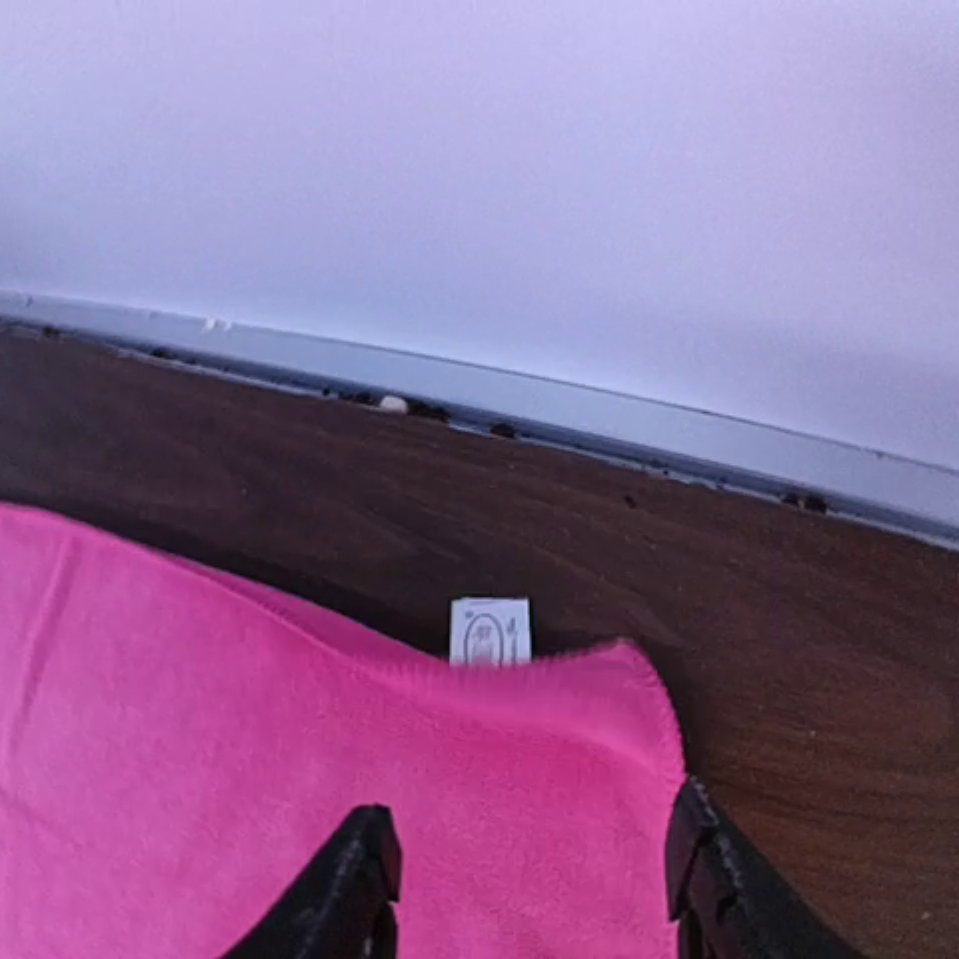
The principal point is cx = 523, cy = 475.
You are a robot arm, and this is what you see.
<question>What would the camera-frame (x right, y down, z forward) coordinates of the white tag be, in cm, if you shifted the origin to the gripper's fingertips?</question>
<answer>(-1.3, -0.4, 12.8)</answer>
